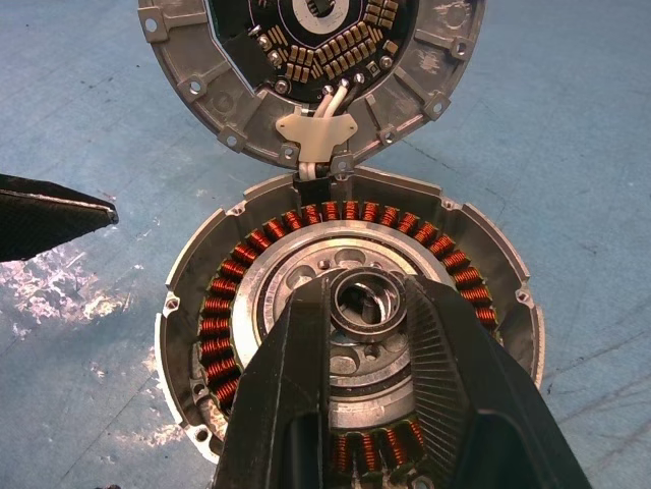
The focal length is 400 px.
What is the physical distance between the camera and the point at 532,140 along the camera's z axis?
7.51 inches

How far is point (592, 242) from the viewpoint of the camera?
155 mm

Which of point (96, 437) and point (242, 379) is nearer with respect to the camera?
point (242, 379)

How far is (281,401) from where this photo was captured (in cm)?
6.2

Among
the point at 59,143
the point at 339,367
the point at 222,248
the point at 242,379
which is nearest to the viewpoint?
the point at 242,379

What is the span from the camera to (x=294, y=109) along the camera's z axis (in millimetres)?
119

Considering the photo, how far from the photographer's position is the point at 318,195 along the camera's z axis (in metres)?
0.129

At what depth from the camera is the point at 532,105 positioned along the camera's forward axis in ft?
0.676

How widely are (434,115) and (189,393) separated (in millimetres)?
106

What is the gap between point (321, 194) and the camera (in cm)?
12.9

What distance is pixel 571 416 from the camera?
11.9 cm

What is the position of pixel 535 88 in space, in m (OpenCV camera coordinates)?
(0.117, -0.084, 0.215)

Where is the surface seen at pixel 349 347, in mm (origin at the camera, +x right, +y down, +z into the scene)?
(7, 24, 94)

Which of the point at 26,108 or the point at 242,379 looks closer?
the point at 242,379

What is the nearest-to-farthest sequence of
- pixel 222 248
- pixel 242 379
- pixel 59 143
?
pixel 242 379
pixel 222 248
pixel 59 143

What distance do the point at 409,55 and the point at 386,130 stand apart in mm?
22

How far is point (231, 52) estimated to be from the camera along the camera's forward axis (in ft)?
0.359

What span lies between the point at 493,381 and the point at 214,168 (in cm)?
15.4

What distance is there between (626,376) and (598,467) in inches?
1.23

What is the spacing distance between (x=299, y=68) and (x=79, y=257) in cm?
11.5

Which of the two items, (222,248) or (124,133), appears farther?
(124,133)

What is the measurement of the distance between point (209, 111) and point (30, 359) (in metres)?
0.103

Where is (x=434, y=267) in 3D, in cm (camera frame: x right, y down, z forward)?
(3.2, 0.7, 11.3)
